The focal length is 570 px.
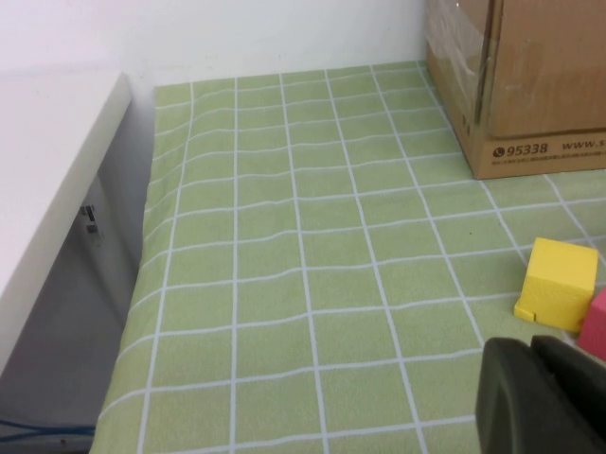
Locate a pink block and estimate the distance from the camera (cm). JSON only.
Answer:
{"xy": [595, 323], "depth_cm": 30.8}

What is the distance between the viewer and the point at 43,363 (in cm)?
65.8

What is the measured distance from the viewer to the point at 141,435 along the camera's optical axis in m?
0.30

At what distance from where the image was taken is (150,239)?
0.44 m

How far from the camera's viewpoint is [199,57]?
1.979 ft

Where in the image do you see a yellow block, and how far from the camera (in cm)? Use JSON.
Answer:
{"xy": [559, 295], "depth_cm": 32.1}

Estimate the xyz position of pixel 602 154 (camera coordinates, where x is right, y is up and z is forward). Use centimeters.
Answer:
(22.8, 6.1, 43.4)

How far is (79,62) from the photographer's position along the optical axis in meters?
0.60

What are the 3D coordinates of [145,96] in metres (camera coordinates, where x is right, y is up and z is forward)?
(-0.168, 0.152, 0.627)

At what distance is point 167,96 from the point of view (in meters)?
0.61

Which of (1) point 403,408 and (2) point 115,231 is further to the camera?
(2) point 115,231

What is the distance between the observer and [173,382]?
328mm

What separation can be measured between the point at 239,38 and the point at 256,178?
0.20 metres

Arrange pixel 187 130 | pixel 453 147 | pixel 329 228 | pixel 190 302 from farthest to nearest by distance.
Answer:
pixel 187 130
pixel 453 147
pixel 329 228
pixel 190 302

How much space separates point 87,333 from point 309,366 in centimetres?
45.3

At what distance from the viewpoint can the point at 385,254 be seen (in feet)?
1.29

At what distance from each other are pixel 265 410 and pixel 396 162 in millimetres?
250

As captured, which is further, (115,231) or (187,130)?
(115,231)

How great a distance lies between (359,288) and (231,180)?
0.16 m
